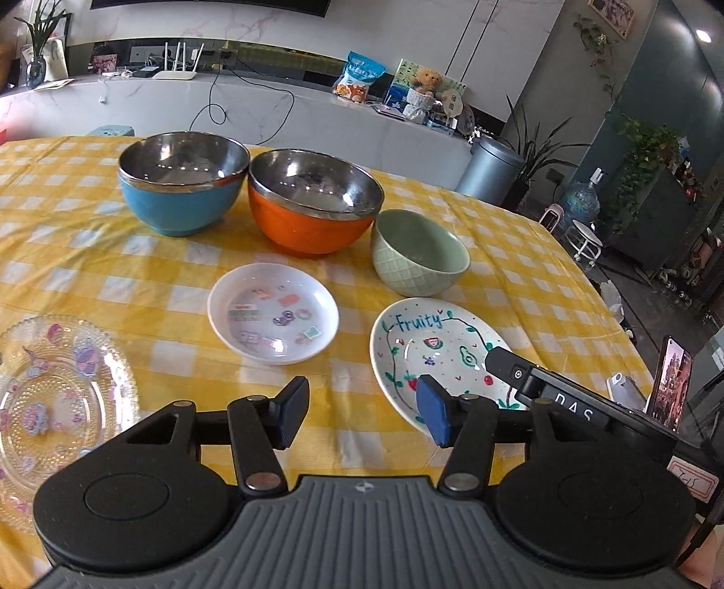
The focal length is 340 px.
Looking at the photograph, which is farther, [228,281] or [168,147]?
[168,147]

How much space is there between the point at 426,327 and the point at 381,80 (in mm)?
1619

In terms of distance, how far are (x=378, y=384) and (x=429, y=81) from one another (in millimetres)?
1649

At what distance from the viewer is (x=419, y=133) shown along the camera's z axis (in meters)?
1.443

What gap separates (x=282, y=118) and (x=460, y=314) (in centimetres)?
132.8

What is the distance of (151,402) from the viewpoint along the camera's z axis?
169 mm

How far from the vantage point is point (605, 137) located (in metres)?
1.718

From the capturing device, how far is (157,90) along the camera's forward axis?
3.374 ft

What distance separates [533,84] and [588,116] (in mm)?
540

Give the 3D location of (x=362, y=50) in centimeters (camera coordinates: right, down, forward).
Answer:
(-0.2, -121.3, 129.8)

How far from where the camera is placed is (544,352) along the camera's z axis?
33.4 centimetres

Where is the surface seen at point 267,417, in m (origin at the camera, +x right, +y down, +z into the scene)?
(-0.028, 0.034, 0.093)

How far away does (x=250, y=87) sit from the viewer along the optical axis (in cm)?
114.3

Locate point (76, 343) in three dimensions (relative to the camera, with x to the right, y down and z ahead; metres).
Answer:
(-0.188, 0.027, 0.161)

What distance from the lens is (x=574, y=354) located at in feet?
1.153

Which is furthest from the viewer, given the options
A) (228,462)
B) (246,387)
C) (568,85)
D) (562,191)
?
(562,191)

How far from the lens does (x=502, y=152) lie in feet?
4.430

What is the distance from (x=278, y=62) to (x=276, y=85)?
202mm

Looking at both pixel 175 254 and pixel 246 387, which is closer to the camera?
pixel 246 387

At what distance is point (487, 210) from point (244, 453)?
614mm

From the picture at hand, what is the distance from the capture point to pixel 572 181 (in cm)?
200.6

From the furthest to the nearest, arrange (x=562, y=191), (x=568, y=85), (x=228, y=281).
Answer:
1. (x=562, y=191)
2. (x=568, y=85)
3. (x=228, y=281)

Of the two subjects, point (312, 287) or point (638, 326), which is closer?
point (312, 287)
